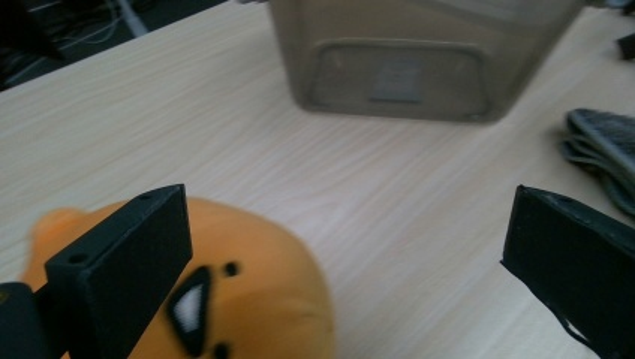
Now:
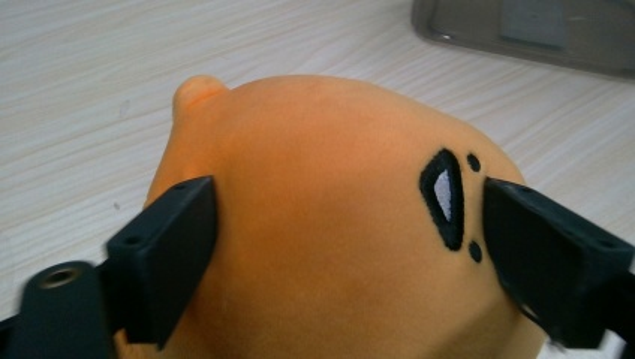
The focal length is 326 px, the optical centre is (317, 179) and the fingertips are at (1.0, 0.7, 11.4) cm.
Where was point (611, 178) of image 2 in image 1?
[457, 214]
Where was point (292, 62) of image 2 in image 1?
[191, 150]
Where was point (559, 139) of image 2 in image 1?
[414, 186]
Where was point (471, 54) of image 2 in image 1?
[344, 118]
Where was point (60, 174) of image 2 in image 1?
out of view
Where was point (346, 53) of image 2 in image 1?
[238, 134]
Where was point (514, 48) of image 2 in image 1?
[379, 108]
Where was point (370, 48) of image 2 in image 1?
[259, 126]
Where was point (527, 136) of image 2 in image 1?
[389, 188]
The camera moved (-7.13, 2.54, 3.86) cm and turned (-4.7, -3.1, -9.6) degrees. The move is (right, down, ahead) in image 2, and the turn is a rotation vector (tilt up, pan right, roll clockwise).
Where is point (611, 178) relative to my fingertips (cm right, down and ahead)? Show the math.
Same point in image 1: (457, 214)
Lens distortion: small
Corrected for the turn = (457, 214) rotated by (4.7, 3.1, 9.6) degrees = (471, 212)
Shift in x = 471 - 611 = -140 px
Pixels from centre = 471 - 317 = 154 px
Depth = (focal length · move right - pixels from centre · move ahead) / shift = (326 · (-7.13) - 154 · 3.86) / (-140) = (-2324.38 - 594.44) / (-140) = -2918.82 / (-140) = 20.8 cm
Right of the camera ≈ 19.0 cm
Down from the camera ≈ -0.1 cm
From the fingertips = (right, down, depth) - fingertips = (19.0, -0.1, 20.8) - (1.0, 0.7, 11.4) = (18.0, -0.8, 9.4) cm
Would closing now pinch that exact spot? no
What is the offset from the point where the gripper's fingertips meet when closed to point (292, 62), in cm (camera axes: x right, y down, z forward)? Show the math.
Same point in image 1: (191, 150)
Lens distortion: small
Corrected for the turn = (191, 150) rotated by (4.7, 3.1, 9.6) degrees = (218, 105)
Shift in x = 218 - 292 = -74 px
Pixels from centre = 218 - 317 = -99 px
Depth = (focal length · move right - pixels from centre · move ahead) / shift = (326 · (-7.13) - (-99) · 3.86) / (-74) = (-2324.38 - (-382.14)) / (-74) = -1942.24 / (-74) = 26.2 cm
Right of the camera = (x - centre x) · depth / focal length = (292 - 317) · 26.2 / 326 = -2.0 cm
Down from the camera = (y - centre y) · depth / focal length = (62 - 179) · 26.2 / 326 = -9.4 cm
From the fingertips = (right, down, depth) - fingertips = (-2.0, -9.4, 26.2) - (1.0, 0.7, 11.4) = (-3.0, -10.1, 14.8) cm
Would closing now pinch that exact spot? no
